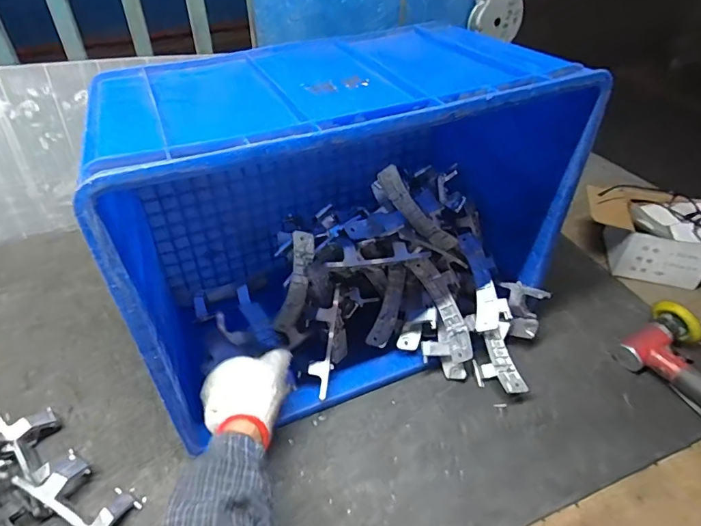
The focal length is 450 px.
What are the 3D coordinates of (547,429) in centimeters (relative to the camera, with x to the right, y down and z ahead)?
(25.9, 21.8, 61.8)

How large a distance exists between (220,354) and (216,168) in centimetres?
28.7

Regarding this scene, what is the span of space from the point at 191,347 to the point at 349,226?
305 mm

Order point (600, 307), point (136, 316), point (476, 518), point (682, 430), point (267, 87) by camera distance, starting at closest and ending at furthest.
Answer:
point (136, 316) → point (267, 87) → point (476, 518) → point (682, 430) → point (600, 307)

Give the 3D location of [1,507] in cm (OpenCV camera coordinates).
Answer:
(-40.0, 27.7, 50.1)

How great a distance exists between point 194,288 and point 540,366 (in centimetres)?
56.3

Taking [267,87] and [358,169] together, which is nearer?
[267,87]

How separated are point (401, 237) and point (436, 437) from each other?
26.7 centimetres

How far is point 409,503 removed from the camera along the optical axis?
544 mm

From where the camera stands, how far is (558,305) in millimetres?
761

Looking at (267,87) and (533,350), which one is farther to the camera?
(533,350)

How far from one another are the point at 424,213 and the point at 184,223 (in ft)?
1.211

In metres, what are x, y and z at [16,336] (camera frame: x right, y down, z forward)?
(-0.550, 0.119, 0.709)

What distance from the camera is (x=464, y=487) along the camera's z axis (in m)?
0.557

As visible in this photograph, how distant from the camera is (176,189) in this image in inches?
25.35

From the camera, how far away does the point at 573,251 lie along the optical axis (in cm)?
85.9

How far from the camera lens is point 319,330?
0.667m

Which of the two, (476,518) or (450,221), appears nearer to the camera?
(476,518)

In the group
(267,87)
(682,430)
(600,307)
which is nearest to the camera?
(267,87)

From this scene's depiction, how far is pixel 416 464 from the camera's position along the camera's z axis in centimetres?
58.0

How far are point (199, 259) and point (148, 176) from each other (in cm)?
43.1

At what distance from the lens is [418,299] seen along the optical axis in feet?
2.238

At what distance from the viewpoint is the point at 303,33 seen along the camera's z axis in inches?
35.53
